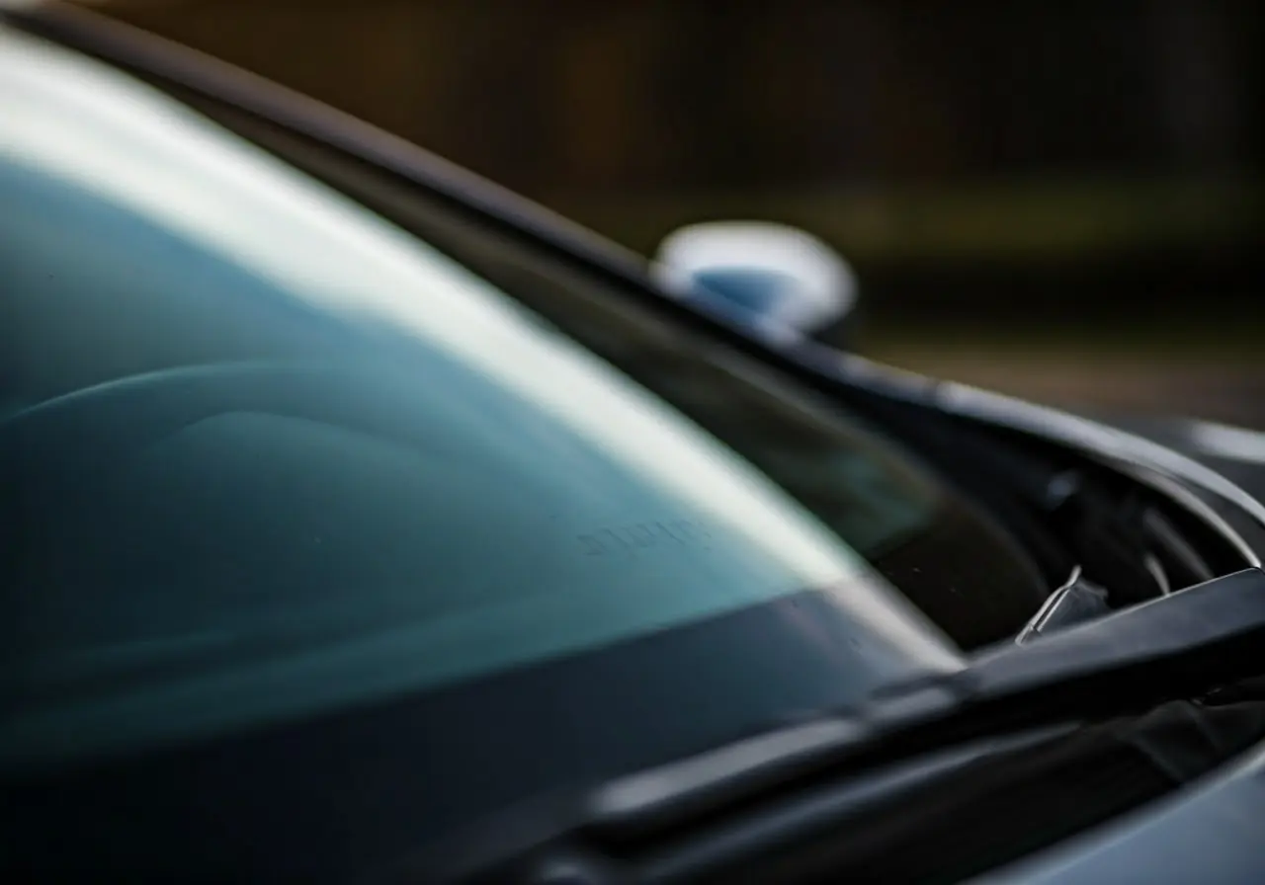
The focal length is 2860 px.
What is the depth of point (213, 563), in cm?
195.9
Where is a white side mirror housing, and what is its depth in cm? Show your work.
Position in the image: (759, 275)
Endpoints: (658, 252), (855, 297)
Apparent span = √((855 − 658)² + (297 − 252)²) = 202 px
Physical span ≈ 21.0 cm
Depth = focal length × physical span ÷ apparent span = 2860 × 21.0 ÷ 202 = 297.3 cm
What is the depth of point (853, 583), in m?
2.092
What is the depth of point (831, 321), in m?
2.982
